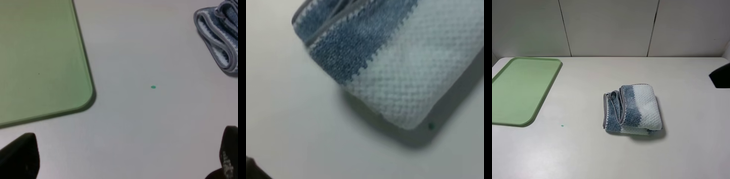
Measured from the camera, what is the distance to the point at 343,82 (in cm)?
36.4

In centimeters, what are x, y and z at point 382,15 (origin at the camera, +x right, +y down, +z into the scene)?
(1.7, -7.2, 37.0)

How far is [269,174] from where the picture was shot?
0.434 m

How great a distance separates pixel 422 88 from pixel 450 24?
0.071 meters

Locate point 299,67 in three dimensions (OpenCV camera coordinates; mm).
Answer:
(-77, -26, 455)

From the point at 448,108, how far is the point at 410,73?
0.302ft

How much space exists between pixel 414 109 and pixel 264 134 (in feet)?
0.589

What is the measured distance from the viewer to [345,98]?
1.460 feet

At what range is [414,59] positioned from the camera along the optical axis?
1.219 feet

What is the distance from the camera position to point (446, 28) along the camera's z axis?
37.7cm

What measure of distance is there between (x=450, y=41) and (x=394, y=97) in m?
0.083

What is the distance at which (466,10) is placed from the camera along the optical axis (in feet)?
1.246

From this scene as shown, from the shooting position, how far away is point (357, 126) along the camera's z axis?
0.438 m

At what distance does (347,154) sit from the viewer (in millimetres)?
433

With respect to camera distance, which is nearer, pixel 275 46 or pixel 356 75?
pixel 356 75

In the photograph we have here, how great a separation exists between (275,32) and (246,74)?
0.060m

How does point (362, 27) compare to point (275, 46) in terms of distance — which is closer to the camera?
point (362, 27)

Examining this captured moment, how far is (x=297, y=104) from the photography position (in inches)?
17.61

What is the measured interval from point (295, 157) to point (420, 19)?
0.206 metres

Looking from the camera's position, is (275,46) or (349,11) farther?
(275,46)

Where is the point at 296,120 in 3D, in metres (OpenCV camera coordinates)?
(-0.078, 0.035, 0.444)
